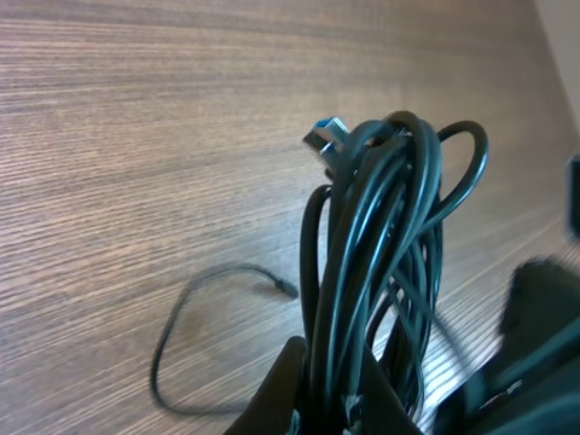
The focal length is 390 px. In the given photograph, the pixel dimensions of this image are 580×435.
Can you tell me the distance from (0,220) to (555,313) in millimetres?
260

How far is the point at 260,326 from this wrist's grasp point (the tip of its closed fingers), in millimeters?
182

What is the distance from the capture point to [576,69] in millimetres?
645

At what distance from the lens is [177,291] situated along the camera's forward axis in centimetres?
24.7

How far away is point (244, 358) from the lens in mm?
260

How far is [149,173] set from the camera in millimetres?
253

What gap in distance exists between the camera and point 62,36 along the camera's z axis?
24.3 centimetres

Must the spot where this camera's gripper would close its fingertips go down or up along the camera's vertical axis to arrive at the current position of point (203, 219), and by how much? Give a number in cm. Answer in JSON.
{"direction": "up", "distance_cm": 3.3}

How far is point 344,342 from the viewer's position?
3.17 inches

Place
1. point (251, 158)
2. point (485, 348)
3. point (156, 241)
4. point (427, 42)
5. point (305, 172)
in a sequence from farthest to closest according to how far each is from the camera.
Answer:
point (427, 42) > point (485, 348) > point (305, 172) > point (251, 158) > point (156, 241)

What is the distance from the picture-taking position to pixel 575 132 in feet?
2.126

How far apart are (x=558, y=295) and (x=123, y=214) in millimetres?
228

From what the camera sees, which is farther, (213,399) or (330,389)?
(213,399)

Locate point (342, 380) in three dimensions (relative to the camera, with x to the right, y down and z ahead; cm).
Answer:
(1.1, 3.3, 7.9)

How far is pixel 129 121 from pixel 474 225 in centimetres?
35.9

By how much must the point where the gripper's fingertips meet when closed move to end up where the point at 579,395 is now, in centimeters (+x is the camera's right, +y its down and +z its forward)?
(8.2, 2.2, 1.8)

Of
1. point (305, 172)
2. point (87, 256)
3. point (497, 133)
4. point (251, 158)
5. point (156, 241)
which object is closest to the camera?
point (87, 256)

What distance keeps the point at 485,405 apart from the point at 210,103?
24.7 centimetres

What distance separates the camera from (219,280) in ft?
0.860

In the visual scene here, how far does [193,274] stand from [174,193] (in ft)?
0.174

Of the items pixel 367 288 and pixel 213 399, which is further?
pixel 213 399

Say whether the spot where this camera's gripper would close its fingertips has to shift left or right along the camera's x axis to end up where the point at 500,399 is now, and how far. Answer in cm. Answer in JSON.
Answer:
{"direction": "right", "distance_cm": 6.1}

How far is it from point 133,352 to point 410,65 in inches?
14.91

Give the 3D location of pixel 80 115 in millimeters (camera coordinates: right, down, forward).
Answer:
(-121, -59, 239)

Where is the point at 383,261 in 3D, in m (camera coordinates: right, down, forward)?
(0.021, 0.010, 0.088)

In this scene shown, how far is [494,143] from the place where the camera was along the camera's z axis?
486mm
